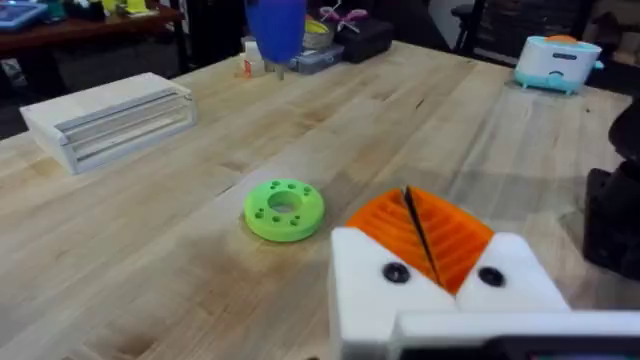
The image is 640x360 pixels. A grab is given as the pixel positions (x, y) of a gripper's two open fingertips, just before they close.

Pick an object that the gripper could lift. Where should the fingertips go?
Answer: [[240, 222], [324, 229]]

